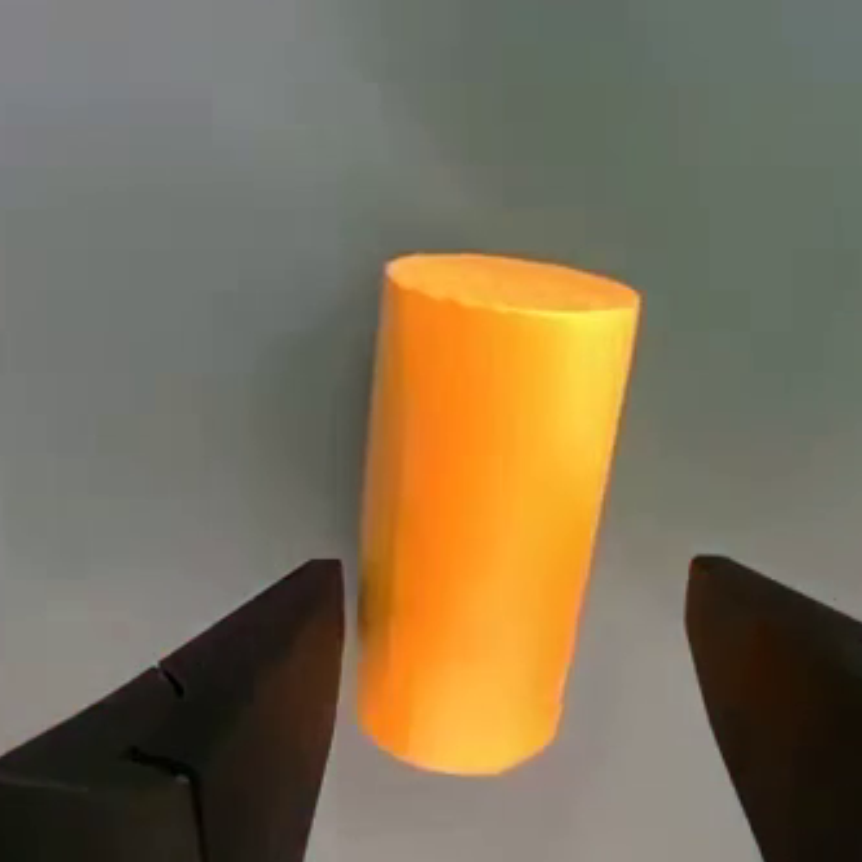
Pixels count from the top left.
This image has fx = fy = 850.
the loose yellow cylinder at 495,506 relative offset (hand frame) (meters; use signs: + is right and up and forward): (-0.006, 0.018, -0.009)
